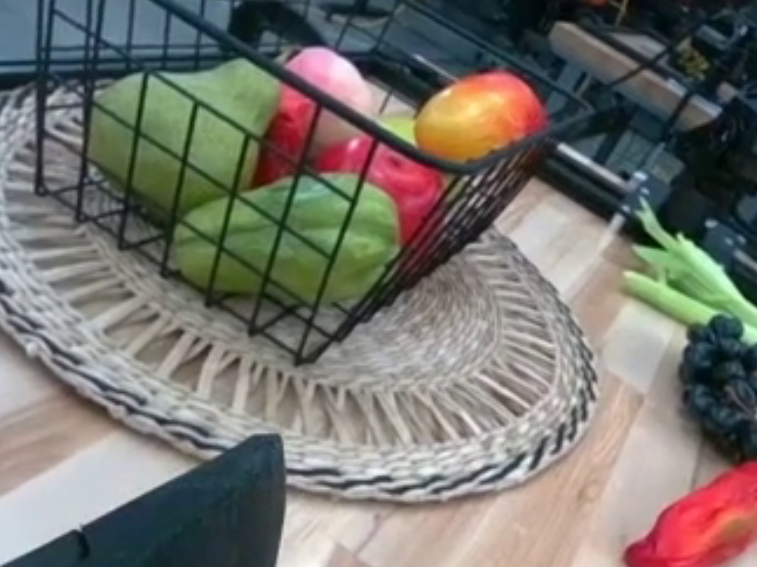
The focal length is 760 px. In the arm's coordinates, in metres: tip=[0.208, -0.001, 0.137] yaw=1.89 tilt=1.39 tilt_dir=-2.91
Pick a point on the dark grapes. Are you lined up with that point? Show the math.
Dark grapes: pixel (730, 376)
Where the gripper would land, going straight down: below the image
Error right in the image ≈ 0.234 m
Error up in the image ≈ 0.317 m
Image right, in the arm's axes = (cos(yaw), sin(yaw)) = (cos(1.89), sin(1.89)) = (-0.314, 0.949)
Image up, in the arm's axes = (-sin(yaw), cos(yaw)) = (-0.949, -0.314)
Move = error right × image right + error up × image up = 0.234 × (-0.314, 0.949) + 0.317 × (-0.949, -0.314) = (-0.374, 0.123) m
Target = tip + move = (0.208, -0.001) + (-0.374, 0.123) = (-0.166, 0.122) m
Distance to move = √((-0.374)² + 0.123²) = 0.394 m
Lined up (within 0.02 m)? 0.394 ≥ 0.02, so no
